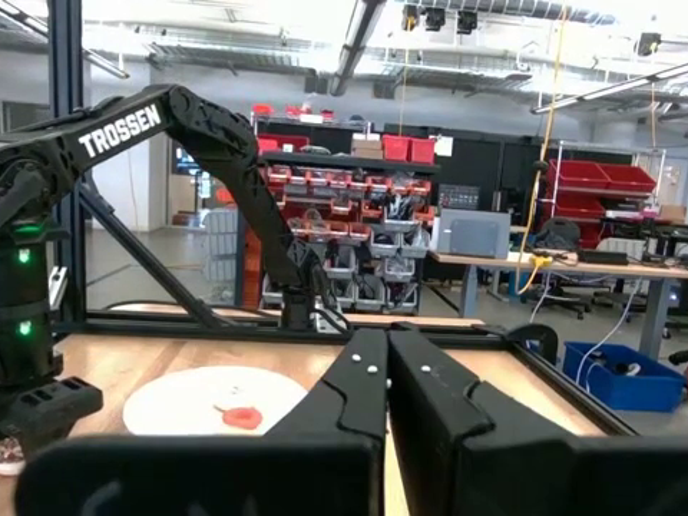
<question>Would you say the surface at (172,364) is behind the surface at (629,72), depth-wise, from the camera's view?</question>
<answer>no</answer>
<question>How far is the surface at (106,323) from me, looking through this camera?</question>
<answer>29.6 in</answer>
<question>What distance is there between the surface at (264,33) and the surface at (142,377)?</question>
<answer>189.1 in</answer>
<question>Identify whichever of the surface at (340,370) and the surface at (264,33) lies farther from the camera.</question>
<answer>the surface at (264,33)</answer>
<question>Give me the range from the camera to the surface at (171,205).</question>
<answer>187.1 in</answer>
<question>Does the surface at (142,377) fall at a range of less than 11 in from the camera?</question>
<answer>no</answer>
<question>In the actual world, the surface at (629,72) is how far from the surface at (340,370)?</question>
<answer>229.2 in</answer>
